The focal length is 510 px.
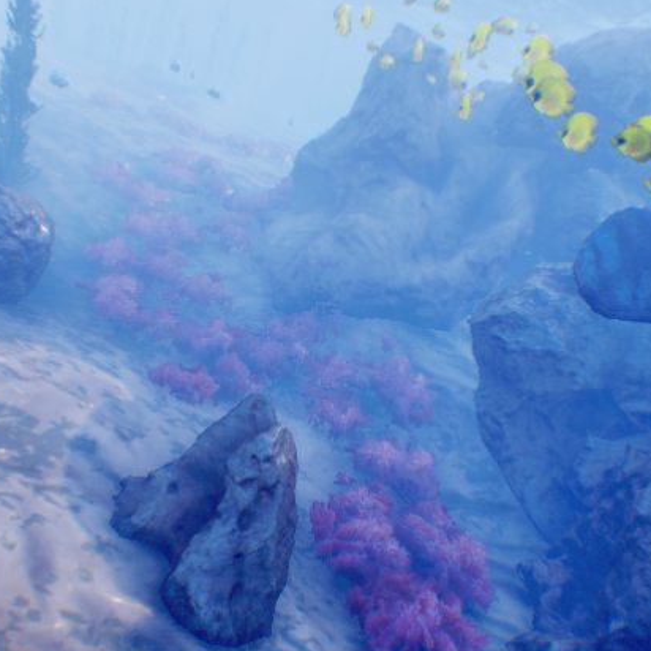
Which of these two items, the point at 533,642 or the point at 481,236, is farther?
the point at 481,236

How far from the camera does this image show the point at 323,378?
41.2 feet

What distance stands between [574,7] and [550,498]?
2886 centimetres

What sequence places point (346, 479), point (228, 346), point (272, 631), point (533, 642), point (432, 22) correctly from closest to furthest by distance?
point (272, 631), point (533, 642), point (346, 479), point (228, 346), point (432, 22)

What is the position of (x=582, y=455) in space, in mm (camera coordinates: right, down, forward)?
(4766, 2419, 9675)

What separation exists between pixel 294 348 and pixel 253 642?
27.9ft

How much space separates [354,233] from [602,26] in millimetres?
25480

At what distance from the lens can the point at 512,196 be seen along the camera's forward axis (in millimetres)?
15289

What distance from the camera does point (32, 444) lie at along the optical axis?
5858 mm

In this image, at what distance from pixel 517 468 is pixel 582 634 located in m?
3.16

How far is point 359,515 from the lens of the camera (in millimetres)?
7871

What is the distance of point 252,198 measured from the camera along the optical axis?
18.3 meters

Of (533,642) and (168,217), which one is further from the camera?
(168,217)

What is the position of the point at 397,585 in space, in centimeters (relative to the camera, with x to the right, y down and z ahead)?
(93, 342, 679)

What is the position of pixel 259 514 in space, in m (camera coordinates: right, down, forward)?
(-0.71, 2.00, 5.40)

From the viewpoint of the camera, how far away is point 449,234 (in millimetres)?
15682

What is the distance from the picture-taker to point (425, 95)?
14.7m

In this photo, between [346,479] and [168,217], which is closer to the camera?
[346,479]

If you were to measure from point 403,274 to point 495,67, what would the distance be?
51541mm

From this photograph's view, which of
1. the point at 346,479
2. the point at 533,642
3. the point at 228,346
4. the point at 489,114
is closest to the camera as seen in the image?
the point at 533,642

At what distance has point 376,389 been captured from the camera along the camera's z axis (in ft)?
40.8

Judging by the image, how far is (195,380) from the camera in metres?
10.5

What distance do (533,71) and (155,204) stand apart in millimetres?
13099
